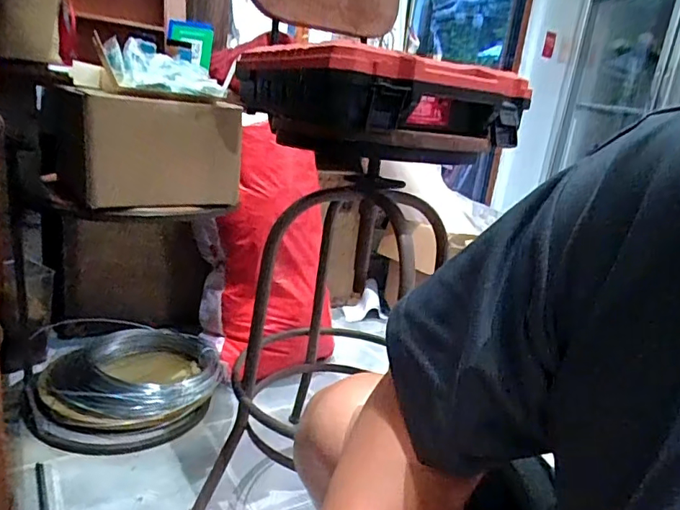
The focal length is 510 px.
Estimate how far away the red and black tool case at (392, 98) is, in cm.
76.3
